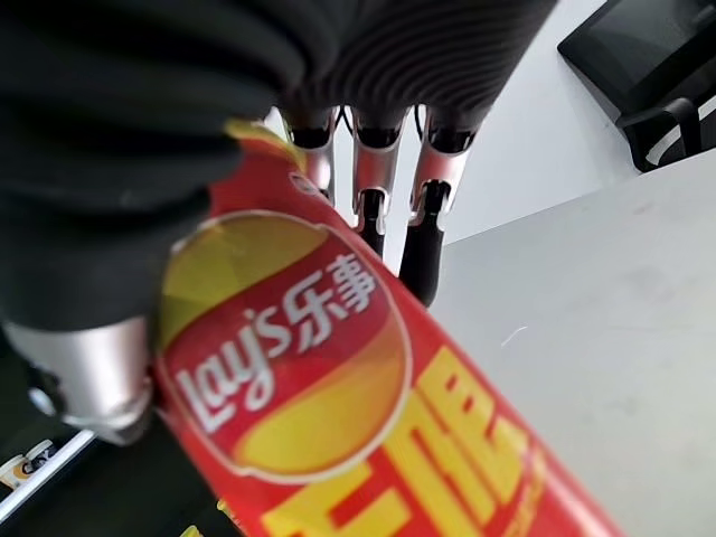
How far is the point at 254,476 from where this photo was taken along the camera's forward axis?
0.062 meters

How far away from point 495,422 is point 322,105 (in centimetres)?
7.8

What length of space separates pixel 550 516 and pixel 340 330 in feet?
0.160

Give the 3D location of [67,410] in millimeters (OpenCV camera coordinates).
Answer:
(-52, 24, 67)

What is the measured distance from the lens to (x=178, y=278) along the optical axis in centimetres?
7.2

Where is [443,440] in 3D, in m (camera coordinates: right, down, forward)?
(0.018, 0.028, 0.063)

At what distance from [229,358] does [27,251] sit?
34mm

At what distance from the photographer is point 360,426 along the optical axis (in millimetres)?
63

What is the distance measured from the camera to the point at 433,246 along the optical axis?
144mm

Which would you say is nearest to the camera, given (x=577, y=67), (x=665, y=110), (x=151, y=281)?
(x=151, y=281)

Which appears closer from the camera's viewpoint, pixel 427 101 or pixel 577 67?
pixel 427 101

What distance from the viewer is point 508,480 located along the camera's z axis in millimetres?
62

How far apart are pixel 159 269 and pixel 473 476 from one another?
65mm

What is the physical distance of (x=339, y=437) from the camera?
6.3 cm

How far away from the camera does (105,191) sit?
4.7cm

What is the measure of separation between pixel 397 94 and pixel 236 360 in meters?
0.065

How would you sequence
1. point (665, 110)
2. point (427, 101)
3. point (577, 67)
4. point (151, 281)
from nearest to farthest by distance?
point (151, 281) → point (427, 101) → point (665, 110) → point (577, 67)

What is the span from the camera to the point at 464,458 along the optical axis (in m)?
0.062

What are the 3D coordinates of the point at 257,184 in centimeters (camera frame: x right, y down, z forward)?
(-1.9, -2.3, 8.1)

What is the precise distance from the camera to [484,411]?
0.066 metres
